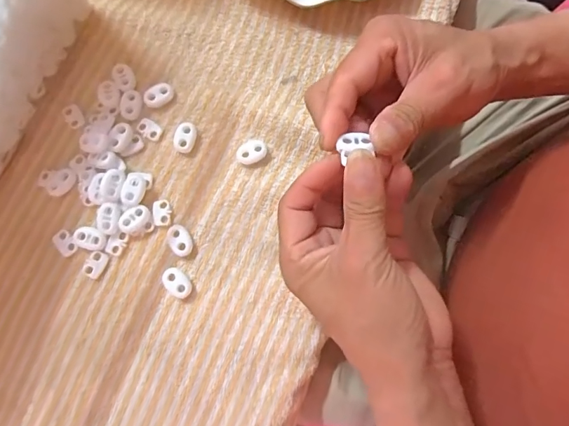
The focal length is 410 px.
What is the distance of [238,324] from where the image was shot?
0.28m

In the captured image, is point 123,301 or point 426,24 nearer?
point 426,24

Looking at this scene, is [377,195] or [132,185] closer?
[377,195]

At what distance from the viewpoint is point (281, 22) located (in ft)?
1.04

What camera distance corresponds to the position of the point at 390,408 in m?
0.21

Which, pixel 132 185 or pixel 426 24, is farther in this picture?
pixel 132 185

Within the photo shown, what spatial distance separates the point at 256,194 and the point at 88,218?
0.12 metres

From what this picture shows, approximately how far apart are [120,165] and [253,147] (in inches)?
3.77

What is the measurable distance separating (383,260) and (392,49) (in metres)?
0.12

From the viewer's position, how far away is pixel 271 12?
318 mm

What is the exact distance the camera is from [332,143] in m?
0.23

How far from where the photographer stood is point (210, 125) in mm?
307

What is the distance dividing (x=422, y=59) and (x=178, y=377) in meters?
0.25

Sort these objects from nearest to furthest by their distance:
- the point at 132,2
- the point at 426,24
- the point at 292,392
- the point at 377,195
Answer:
the point at 377,195 → the point at 426,24 → the point at 292,392 → the point at 132,2

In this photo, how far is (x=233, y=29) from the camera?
31.9 centimetres

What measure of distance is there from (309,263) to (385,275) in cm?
4.6

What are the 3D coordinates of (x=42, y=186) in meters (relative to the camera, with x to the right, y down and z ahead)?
(-0.174, -0.020, 0.299)

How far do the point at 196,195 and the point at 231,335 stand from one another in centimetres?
10.1

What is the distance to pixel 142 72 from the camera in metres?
0.32

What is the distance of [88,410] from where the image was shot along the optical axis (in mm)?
277

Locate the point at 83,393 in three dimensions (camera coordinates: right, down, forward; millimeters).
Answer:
(-133, 119, 279)

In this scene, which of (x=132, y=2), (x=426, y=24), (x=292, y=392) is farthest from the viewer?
(x=132, y=2)

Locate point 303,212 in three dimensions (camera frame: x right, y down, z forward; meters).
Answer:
(0.011, 0.000, 0.244)
